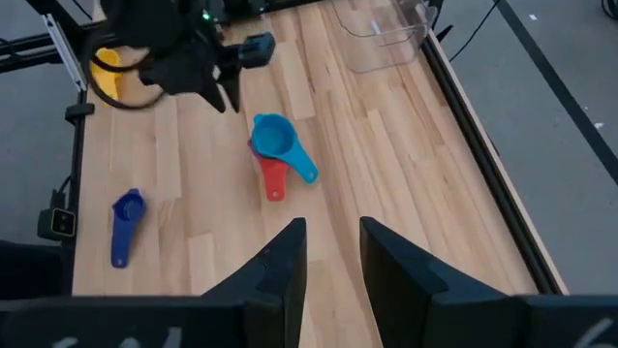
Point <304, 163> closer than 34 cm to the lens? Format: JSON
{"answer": false}

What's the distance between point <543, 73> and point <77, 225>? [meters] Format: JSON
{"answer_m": 2.037}

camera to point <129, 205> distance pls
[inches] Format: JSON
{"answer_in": 21.8}

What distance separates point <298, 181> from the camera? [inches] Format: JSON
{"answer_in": 22.3}

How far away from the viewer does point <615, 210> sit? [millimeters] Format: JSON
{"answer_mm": 1334}

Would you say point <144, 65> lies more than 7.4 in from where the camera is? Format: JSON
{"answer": true}

